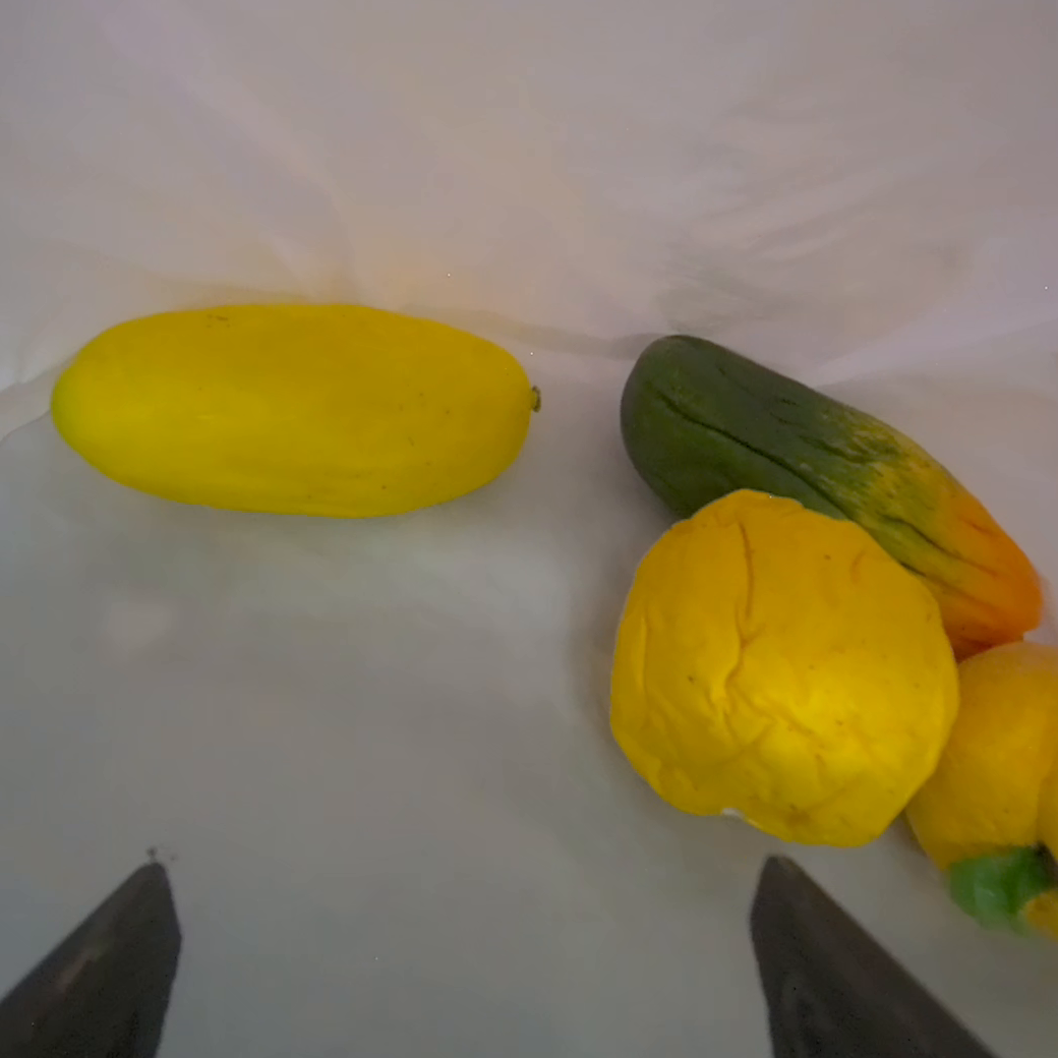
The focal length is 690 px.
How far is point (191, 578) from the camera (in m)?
0.19
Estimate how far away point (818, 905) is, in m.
0.08
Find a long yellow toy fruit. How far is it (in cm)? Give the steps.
Location: (290, 410)
Opposite edges: (53, 392), (529, 423)
Size in the image = sqrt((529 - 53)**2 + (423 - 392)**2) = 477 px
Actual size ~ 12.3 cm
Distance = focal length * actual size / size in the image = 690 * 12.3 / 477 = 17.8 cm
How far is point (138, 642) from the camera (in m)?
0.18
